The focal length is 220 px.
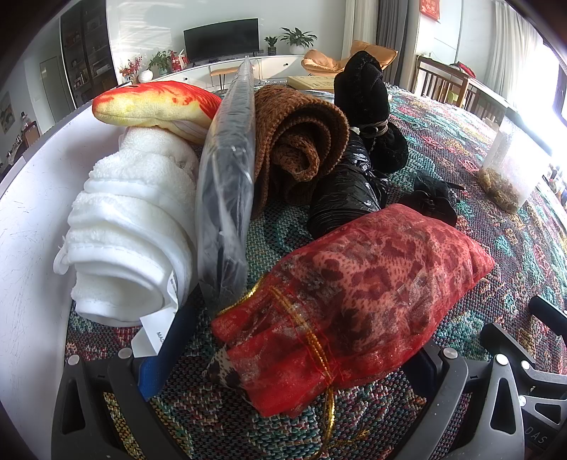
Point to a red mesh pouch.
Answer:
[354, 290]

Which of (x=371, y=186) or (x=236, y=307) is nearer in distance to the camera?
(x=236, y=307)

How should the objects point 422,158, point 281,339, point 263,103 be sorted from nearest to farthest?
point 281,339, point 263,103, point 422,158

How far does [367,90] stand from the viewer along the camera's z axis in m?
0.129

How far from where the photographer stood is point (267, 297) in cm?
6.7

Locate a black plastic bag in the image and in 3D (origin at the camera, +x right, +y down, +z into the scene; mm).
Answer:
(340, 198), at (29, -24, 113)

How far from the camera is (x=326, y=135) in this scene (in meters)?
0.112

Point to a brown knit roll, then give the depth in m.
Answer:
(301, 138), 0.112 m

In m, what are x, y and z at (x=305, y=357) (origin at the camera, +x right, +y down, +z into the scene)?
(0.006, 0.033, 0.057)

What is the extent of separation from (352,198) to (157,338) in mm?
111

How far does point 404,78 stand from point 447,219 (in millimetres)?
2671

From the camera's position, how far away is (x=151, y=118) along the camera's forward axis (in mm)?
102

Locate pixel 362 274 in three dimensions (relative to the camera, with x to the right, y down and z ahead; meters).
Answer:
(0.024, 0.010, 0.066)

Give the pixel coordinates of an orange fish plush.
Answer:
(152, 103)

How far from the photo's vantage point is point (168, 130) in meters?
0.122

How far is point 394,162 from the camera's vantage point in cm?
16.3

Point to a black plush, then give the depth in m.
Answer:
(369, 103), 0.136 m

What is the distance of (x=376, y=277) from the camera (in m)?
0.066

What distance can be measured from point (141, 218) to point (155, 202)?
0.011 m

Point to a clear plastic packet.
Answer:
[227,184]

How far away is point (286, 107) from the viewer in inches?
3.54

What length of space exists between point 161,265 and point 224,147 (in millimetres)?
49
